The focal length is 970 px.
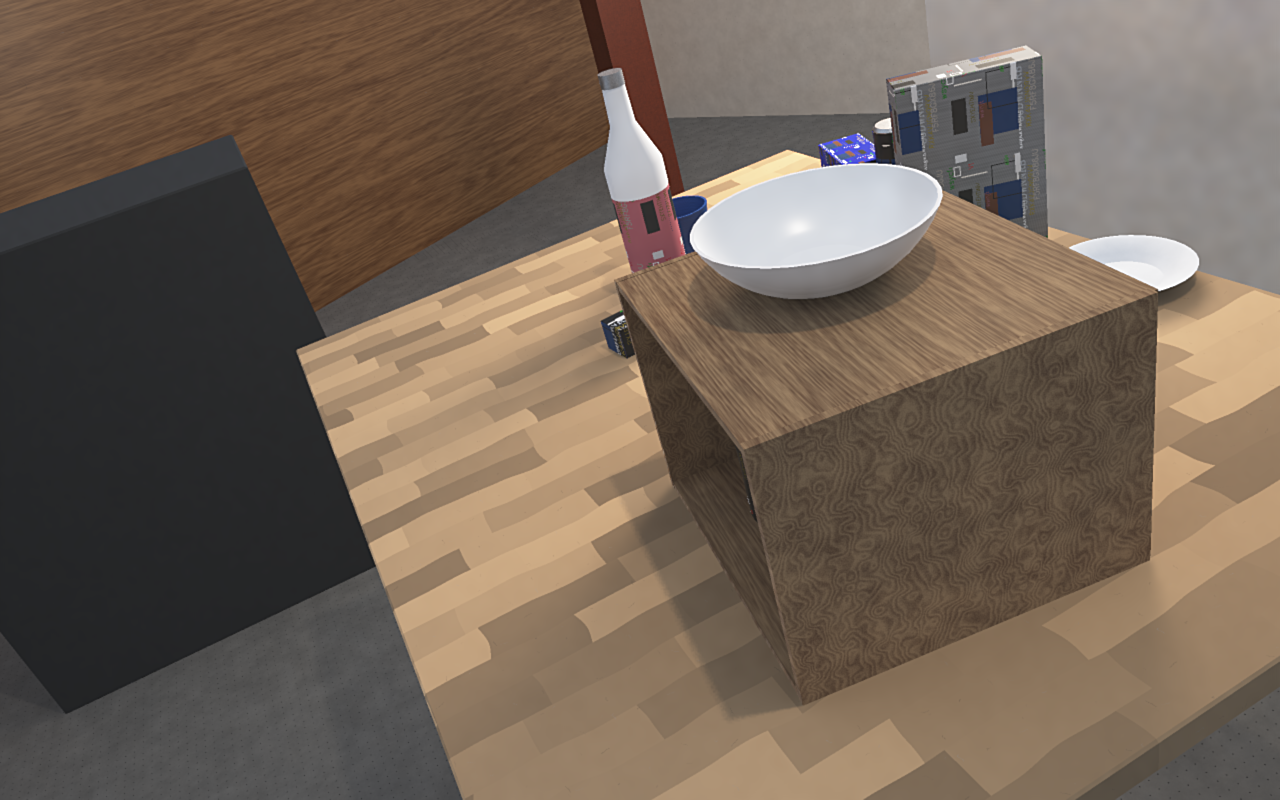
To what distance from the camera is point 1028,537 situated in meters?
0.668

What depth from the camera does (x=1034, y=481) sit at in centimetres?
64.6

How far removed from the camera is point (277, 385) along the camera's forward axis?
206.7 cm

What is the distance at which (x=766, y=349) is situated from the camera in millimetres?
664

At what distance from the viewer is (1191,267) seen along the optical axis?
1.008 metres

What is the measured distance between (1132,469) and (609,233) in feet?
3.390

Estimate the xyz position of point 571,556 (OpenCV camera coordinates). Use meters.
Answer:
(-0.063, 0.143, 0.885)

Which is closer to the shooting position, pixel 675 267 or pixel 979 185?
pixel 675 267

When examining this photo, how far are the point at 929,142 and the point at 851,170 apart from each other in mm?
376

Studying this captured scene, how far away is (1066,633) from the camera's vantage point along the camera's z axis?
2.219 ft

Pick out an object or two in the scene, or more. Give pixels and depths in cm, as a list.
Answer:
- bottle (637,183): 120.3 cm

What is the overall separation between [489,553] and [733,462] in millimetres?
249

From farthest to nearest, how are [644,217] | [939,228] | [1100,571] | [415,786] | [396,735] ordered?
1. [396,735]
2. [415,786]
3. [644,217]
4. [939,228]
5. [1100,571]

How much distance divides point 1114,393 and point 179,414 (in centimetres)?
186.7

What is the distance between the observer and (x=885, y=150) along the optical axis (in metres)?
1.273

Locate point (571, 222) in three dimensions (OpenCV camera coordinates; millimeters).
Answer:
(-290, -752, 4098)

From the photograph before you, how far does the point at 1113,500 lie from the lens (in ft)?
2.214

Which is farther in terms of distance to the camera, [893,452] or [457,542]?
[457,542]
